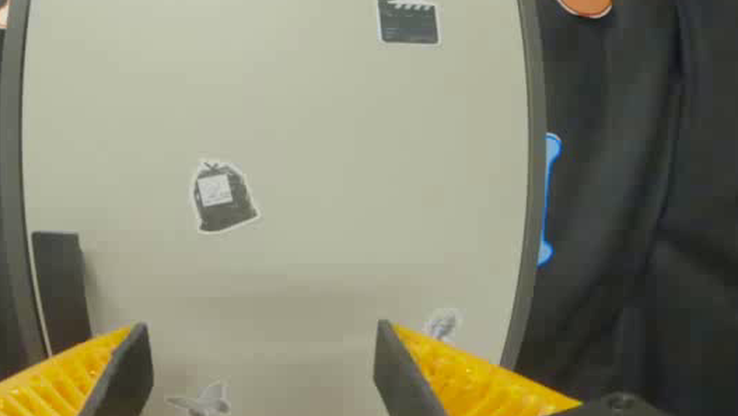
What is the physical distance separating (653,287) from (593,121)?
0.40 meters

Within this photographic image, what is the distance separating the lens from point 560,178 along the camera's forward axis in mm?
755

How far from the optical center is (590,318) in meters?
0.83

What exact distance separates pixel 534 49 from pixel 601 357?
0.90 m

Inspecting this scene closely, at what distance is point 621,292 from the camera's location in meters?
0.80

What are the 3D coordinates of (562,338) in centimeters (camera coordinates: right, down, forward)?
(40.1, 31.0, 84.5)

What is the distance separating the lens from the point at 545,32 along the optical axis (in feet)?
2.27

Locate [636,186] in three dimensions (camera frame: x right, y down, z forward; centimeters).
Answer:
(48.6, -2.3, 72.7)

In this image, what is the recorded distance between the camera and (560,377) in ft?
2.92

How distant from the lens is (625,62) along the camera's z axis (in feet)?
2.23

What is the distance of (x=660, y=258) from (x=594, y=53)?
45.2 centimetres

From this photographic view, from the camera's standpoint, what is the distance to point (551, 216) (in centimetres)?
77.5

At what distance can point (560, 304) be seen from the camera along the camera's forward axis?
80.4cm
